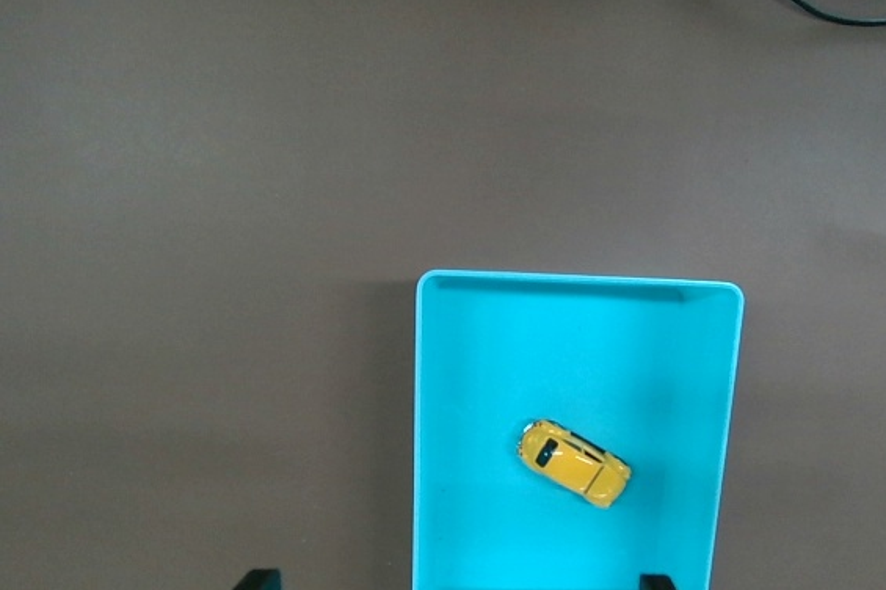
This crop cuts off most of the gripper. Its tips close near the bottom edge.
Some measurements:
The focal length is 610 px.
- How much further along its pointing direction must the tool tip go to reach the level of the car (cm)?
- approximately 36.8 cm
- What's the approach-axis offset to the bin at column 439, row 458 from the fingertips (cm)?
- approximately 39.5 cm
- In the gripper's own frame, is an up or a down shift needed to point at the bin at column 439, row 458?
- down
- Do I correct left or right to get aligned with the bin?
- left
